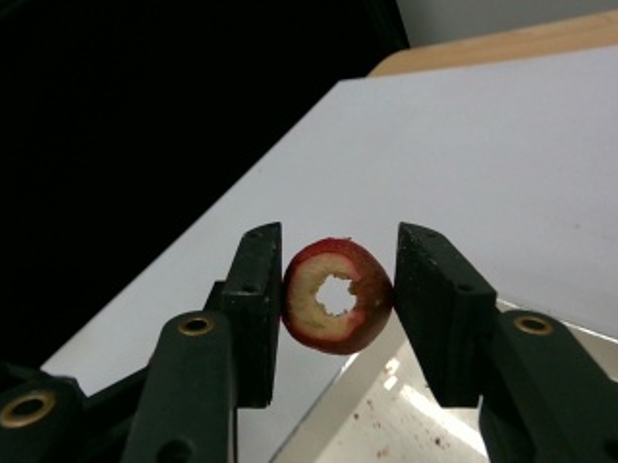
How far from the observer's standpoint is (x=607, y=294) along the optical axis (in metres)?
0.189

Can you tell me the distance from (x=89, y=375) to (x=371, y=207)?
0.302m

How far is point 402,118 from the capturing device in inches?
16.31

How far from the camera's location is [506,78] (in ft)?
1.185

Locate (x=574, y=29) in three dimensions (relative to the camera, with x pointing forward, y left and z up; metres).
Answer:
(0.397, -0.251, 0.191)

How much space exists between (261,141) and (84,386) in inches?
44.41

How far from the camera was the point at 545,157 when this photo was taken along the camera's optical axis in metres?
0.269

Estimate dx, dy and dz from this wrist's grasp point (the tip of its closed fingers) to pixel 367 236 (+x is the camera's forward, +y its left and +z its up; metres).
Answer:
(0.199, -0.036, 0.003)

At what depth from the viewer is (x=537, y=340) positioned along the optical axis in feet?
0.207

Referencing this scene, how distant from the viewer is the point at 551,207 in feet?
0.788

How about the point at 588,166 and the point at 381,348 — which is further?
the point at 588,166

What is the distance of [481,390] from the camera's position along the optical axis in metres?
0.071

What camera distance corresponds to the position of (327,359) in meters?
0.250

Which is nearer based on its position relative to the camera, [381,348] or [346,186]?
[381,348]

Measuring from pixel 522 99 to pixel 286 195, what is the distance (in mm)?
226

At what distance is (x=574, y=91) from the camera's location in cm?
29.9

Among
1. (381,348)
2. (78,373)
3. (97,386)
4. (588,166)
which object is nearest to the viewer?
(381,348)

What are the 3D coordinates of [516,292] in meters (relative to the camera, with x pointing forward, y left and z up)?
(0.215, -0.106, -0.031)

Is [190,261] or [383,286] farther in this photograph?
[190,261]

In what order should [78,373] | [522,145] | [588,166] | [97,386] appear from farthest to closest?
[78,373]
[97,386]
[522,145]
[588,166]

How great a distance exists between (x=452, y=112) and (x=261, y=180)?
22.9cm

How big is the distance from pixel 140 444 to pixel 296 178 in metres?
0.412

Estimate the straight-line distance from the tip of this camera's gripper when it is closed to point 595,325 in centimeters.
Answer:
14.1

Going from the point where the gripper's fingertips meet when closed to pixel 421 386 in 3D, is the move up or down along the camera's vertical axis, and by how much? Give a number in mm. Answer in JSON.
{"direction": "down", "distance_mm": 69}

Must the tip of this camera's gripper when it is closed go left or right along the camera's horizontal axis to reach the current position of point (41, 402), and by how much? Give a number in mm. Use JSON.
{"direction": "left", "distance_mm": 43}

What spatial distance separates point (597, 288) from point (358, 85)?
42.6 centimetres

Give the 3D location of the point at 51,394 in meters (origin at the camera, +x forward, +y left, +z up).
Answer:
(0.056, 0.035, -0.022)
